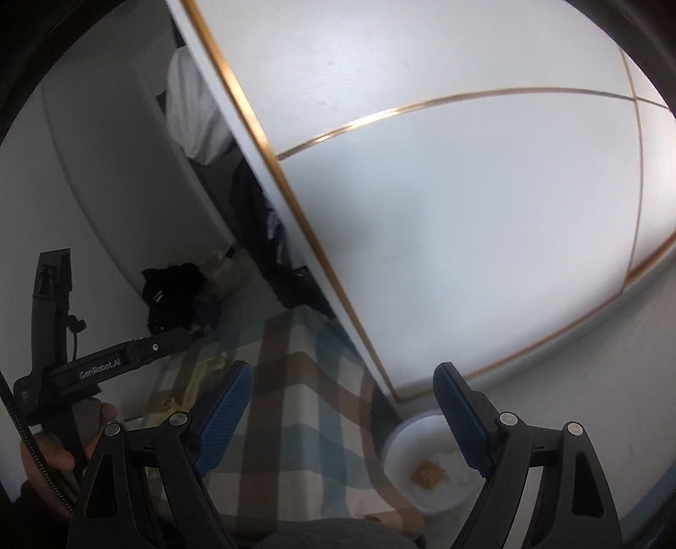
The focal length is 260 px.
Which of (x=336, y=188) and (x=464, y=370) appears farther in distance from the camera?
(x=464, y=370)

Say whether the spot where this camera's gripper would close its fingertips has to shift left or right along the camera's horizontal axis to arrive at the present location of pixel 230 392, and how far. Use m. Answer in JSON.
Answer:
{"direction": "left", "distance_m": 0.044}

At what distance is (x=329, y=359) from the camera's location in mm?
460

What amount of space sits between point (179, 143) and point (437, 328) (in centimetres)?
64.2

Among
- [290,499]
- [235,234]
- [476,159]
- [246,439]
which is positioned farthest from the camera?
[235,234]

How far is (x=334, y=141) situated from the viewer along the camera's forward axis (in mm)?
255

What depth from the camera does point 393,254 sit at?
0.34 metres

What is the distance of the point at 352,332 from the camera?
422 millimetres

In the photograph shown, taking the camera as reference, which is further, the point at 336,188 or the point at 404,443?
the point at 404,443

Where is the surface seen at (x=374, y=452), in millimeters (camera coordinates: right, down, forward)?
(54, 284, 399)

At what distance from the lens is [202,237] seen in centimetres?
212.9

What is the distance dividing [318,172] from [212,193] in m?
2.56

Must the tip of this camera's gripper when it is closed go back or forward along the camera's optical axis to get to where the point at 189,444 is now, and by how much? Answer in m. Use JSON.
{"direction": "back", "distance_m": 0.070}

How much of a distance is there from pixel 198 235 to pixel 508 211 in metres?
2.39

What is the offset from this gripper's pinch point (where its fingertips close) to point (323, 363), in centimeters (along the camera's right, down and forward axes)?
(-3.7, 8.4, 30.5)

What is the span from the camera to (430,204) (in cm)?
30.4

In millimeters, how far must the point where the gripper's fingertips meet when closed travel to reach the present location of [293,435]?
221

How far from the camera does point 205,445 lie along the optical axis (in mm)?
62

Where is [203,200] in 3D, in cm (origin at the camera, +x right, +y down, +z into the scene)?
(-143.9, -94.3, 225.3)

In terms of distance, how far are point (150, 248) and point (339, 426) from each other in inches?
70.81

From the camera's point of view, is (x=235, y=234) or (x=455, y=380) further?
(x=235, y=234)

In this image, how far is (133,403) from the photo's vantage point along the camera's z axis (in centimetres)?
92.9

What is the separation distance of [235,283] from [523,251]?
70.04 inches

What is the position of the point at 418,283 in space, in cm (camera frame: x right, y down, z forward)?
(11.0, -1.5, 37.5)

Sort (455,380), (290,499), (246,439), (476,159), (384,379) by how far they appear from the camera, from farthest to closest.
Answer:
(384,379) > (246,439) > (476,159) > (290,499) > (455,380)

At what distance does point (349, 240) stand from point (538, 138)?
31.9 cm

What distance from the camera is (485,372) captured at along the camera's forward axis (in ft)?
1.73
